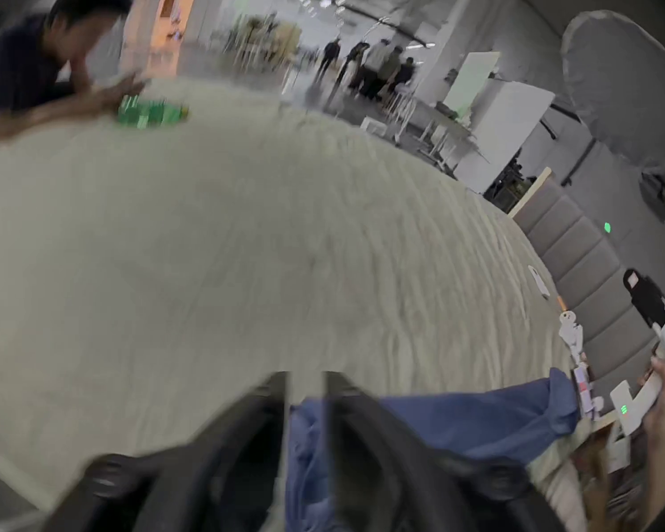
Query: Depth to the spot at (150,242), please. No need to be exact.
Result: About 22 cm.
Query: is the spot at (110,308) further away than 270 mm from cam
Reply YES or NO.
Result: NO.
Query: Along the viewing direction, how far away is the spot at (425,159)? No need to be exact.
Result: About 342 cm.
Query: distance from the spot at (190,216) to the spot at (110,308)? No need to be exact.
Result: About 15 cm.
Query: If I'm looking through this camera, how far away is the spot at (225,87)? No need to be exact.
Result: About 71 cm.
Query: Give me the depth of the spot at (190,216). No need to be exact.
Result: About 27 cm.
